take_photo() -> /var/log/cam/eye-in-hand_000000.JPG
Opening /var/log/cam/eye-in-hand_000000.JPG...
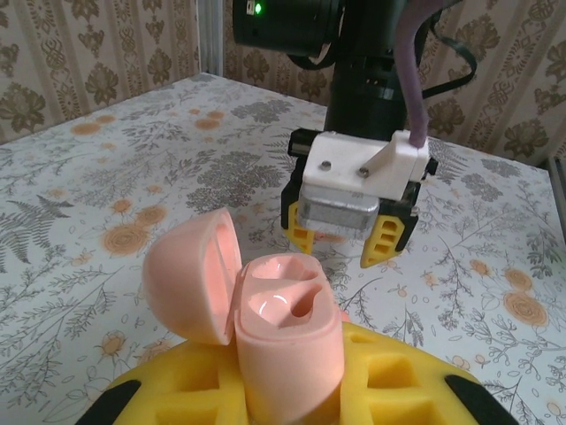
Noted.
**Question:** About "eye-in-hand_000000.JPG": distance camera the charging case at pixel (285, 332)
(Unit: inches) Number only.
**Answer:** 2.3

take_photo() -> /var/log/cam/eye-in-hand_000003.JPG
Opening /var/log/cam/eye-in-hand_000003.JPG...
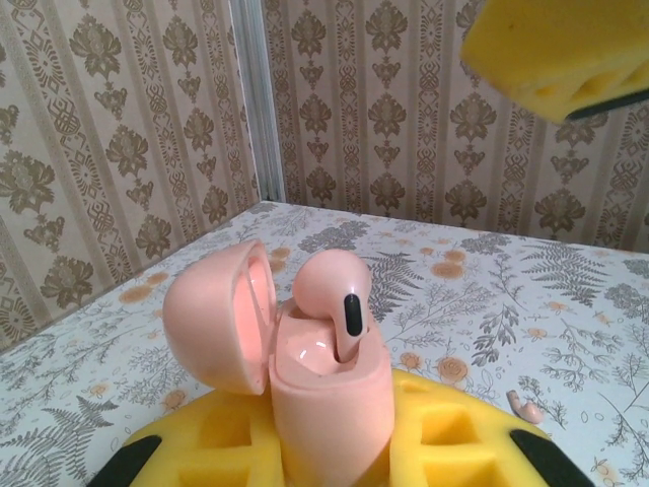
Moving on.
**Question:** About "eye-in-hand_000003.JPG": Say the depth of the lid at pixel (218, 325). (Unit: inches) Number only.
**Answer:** 2.3

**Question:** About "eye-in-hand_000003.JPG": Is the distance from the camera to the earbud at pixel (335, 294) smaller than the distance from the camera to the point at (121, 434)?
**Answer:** yes

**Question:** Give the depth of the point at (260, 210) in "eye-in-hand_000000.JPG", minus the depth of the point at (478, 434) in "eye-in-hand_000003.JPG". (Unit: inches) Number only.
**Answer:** 13.7

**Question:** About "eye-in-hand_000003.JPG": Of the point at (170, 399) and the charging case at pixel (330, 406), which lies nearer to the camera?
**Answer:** charging case at pixel (330, 406)

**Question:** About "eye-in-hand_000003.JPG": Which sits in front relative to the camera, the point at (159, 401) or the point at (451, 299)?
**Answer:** point at (159, 401)

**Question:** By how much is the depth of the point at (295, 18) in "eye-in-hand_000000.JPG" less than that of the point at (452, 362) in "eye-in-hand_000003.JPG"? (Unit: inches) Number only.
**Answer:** 6.5

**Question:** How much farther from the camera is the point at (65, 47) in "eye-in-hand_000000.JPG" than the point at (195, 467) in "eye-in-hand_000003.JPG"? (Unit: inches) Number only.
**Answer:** 18.6

